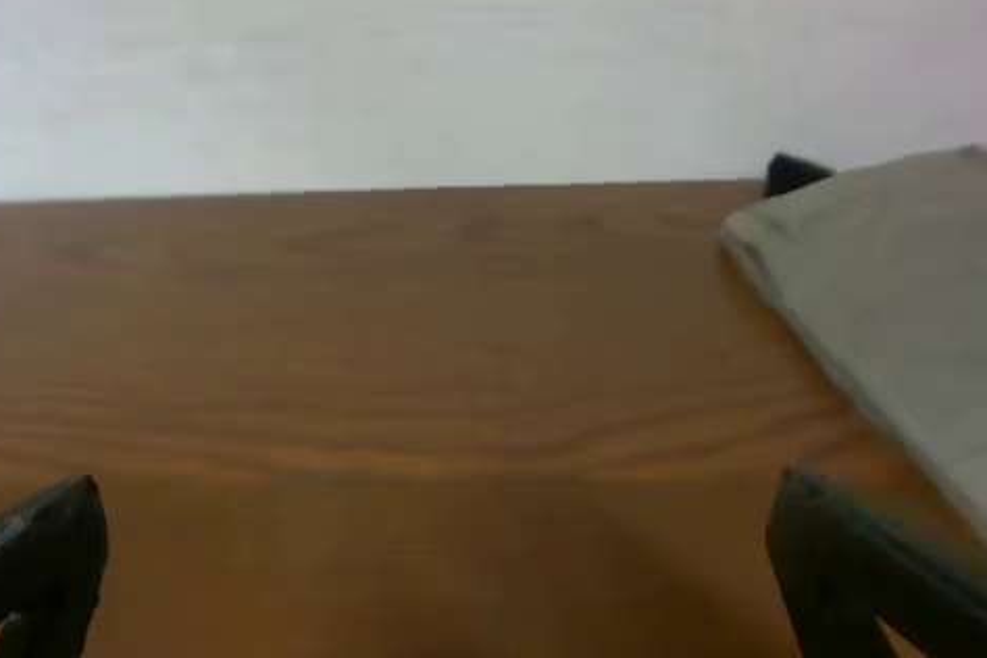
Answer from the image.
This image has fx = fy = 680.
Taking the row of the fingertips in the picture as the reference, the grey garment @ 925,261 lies above it.
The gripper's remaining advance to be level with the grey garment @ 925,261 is 294 mm.
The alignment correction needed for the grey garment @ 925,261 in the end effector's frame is 289 mm right and 82 mm down.
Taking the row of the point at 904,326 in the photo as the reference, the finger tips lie below it.
